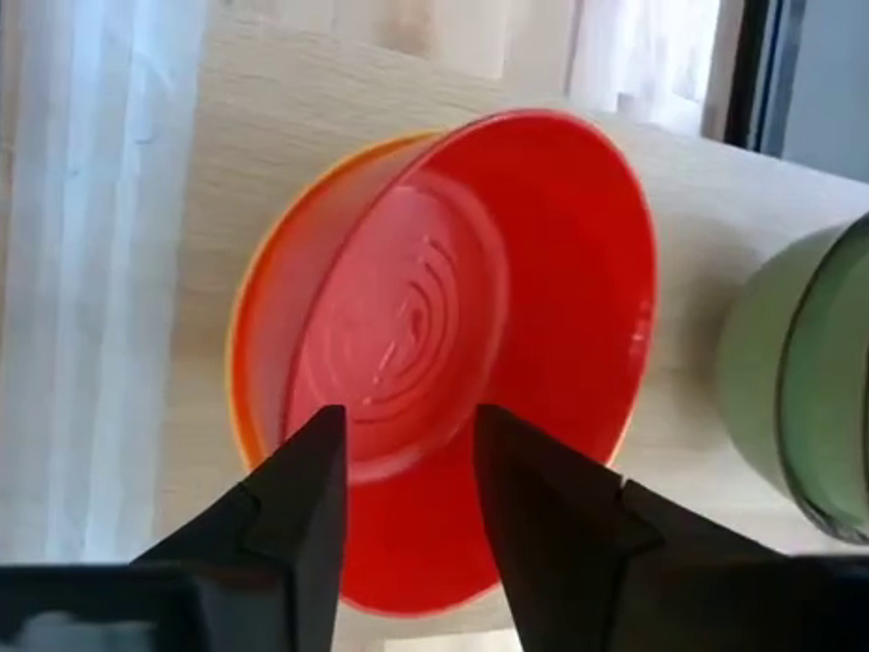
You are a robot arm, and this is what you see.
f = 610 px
<question>How far must the arm move sideways so the gripper is aligned with the red bowl at column 482, row 321?</question>
<answer>Approximately 1.0 inches to the right.</answer>
<question>The red bowl at column 482, row 321: still ahead of the fingertips after they advance 1 inch in the direction they face? (yes/no)</question>
<answer>yes</answer>
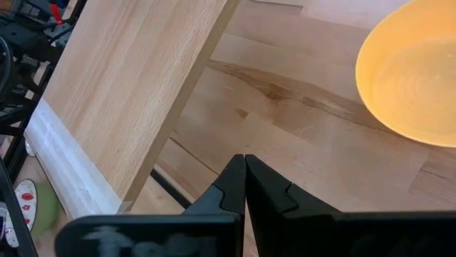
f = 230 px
<question>How far must the arm move sideways so the gripper is aligned with the yellow bowl at column 417, row 71?</question>
<answer>Approximately 6.2 inches to the right.</answer>
<question>The yellow bowl at column 417, row 71: still ahead of the fingertips after they advance 8 inches in the direction they face? (yes/no)</question>
<answer>no</answer>
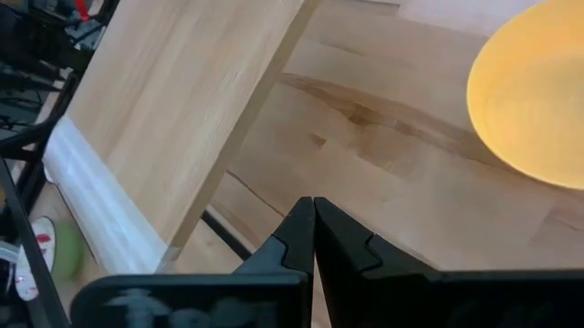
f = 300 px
<question>How far must the arm move sideways so the gripper is aligned with the yellow bowl at column 535, row 100?</question>
<answer>Approximately 6.2 inches to the right.</answer>
<question>The yellow bowl at column 535, row 100: still ahead of the fingertips after they advance 2.6 inches in the direction they face? (yes/no)</question>
<answer>yes</answer>
